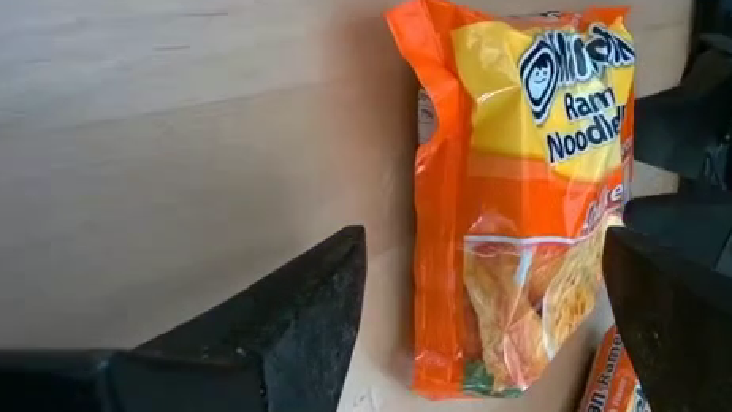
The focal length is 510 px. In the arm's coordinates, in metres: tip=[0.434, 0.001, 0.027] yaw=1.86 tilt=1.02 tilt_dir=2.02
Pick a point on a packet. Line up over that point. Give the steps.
Packet: pixel (518, 183)
Going straight down, the gripper lands at: (374, 221)
Offset right in the image ≈ 0.016 m
Offset up in the image ≈ 0.011 m
Image right, in the arm's axes = (cos(yaw), sin(yaw)) = (cos(1.86), sin(1.86)) = (-0.285, 0.958)
Image up, in the arm's axes = (-sin(yaw), cos(yaw)) = (-0.958, -0.285)
Move = offset right × image right + offset up × image up = 0.016 × (-0.285, 0.958) + 0.011 × (-0.958, -0.285) = (-0.015, 0.012) m
New position = tip + move = (0.434, 0.001) + (-0.015, 0.012) = (0.419, 0.013) m
Length of the move = √((-0.015)² + 0.012²) = 0.019 m
Lined up before moving (within 0.02 m)? 0.019 < 0.02, so yes
